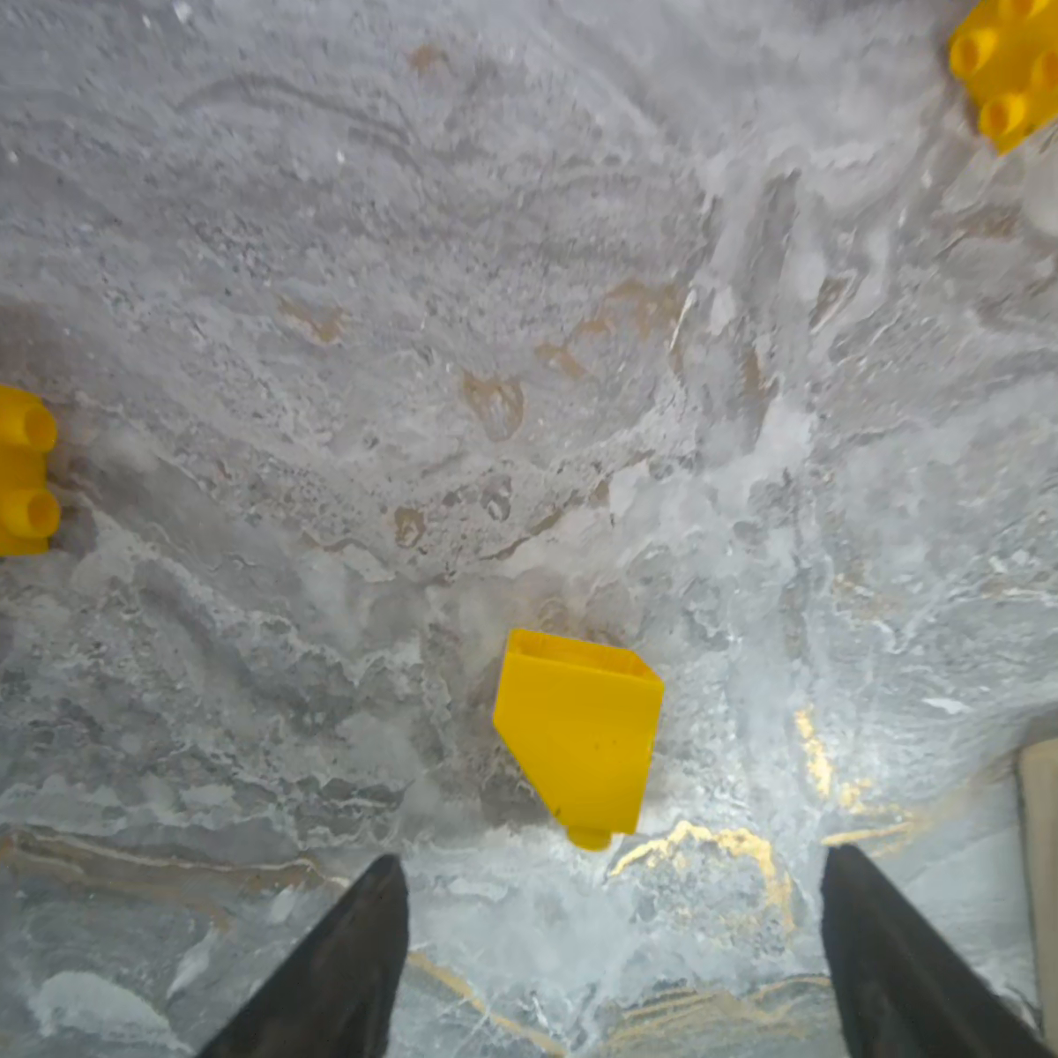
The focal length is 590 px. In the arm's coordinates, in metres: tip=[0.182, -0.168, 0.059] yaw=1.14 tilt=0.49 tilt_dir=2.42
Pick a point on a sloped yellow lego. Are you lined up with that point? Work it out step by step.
Sloped yellow lego: at (1034, 53)
Going straight down, the gripper lands at: (593, 826)
Error right in the image ≈ 0.105 m
Error up in the image ≈ 0.157 m
Image right, in the arm's axes = (cos(yaw), sin(yaw)) = (cos(1.14), sin(1.14)) = (0.418, 0.909)
Image up, in the arm's axes = (-sin(yaw), cos(yaw)) = (-0.909, 0.418)
Move = error right × image right + error up × image up = 0.105 × (0.418, 0.909) + 0.157 × (-0.909, 0.418) = (-0.099, 0.161) m
New position = tip + move = (0.182, -0.168) + (-0.099, 0.161) = (0.083, -0.007) m
Length of the move = √((-0.099)² + 0.161²) = 0.189 m
Lined up (within 0.02 m)? 0.189 ≥ 0.02, so no
